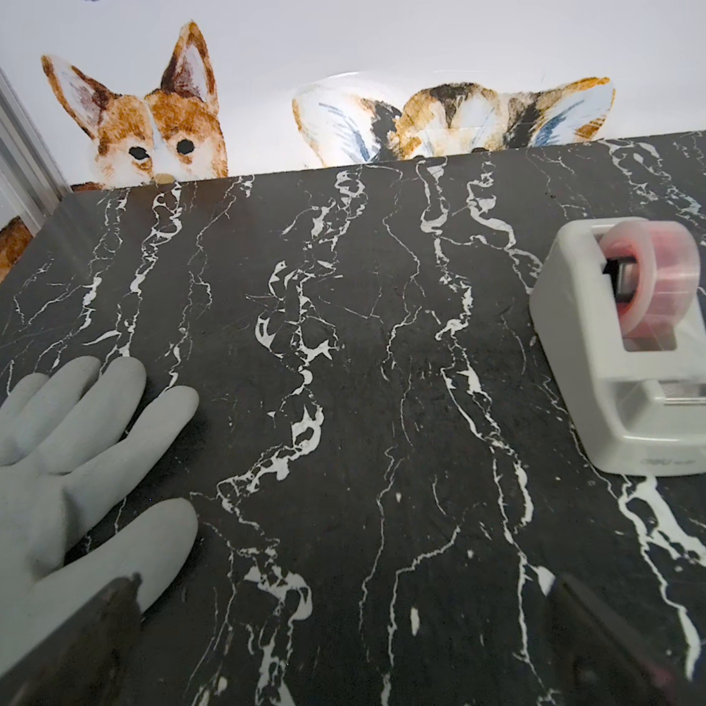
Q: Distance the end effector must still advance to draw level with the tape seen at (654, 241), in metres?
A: 0.120 m
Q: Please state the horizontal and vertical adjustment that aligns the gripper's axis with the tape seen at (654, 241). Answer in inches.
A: right 5.3 in, up 2.0 in
